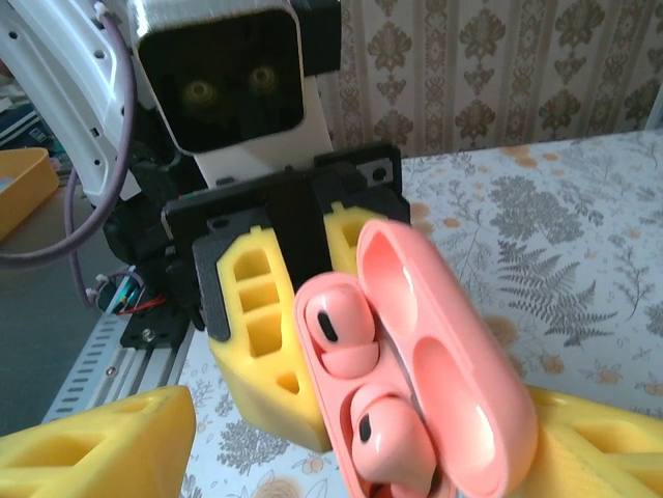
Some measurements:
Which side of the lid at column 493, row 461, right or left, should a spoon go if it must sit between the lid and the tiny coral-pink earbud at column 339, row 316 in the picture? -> Left.
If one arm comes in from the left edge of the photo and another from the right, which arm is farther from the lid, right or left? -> Left.
